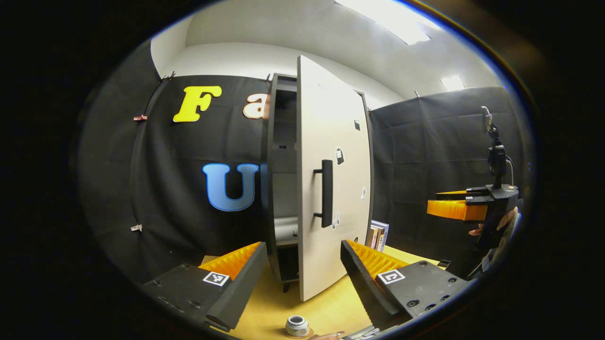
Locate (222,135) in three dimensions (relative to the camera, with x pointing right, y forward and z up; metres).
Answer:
(-0.469, 0.789, 0.246)

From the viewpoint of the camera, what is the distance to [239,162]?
825 millimetres

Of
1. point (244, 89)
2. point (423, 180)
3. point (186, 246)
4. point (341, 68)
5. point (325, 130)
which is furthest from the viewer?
point (341, 68)

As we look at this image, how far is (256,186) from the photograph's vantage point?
858 millimetres

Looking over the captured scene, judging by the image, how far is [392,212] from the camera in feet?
4.15

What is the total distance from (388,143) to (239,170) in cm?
142.4

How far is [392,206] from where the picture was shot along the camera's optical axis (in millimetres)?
1278

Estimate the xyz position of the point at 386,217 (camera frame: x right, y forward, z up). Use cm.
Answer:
(87.2, 131.6, -52.7)

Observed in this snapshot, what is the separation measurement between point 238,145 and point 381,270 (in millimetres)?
910

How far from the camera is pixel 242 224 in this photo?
0.80m

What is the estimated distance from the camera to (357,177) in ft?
1.41

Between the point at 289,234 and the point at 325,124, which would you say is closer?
the point at 325,124

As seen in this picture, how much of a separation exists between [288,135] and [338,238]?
596mm

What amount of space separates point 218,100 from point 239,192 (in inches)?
27.25

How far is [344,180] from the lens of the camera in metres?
0.37

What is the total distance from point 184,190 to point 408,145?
179.0 cm

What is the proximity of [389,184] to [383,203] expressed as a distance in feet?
0.77

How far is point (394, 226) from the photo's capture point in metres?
1.20

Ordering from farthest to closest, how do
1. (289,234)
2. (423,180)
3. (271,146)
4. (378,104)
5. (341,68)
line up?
(378,104), (341,68), (423,180), (289,234), (271,146)

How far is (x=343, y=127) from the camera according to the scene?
0.38 m

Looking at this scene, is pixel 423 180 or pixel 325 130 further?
pixel 423 180

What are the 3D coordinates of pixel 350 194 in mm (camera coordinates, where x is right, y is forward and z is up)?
(136, 396, -70)

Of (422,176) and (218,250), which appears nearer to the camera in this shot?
(218,250)
